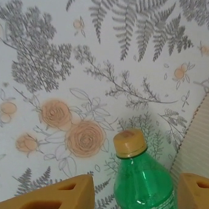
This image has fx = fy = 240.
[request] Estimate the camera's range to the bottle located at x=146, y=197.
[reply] 22.2 cm
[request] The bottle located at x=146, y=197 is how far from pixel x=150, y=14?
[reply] 18.5 cm
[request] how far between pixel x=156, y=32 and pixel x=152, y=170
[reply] 14.6 cm
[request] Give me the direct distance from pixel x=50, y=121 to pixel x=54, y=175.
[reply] 5.7 cm
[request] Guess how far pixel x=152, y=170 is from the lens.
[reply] 23.0 cm
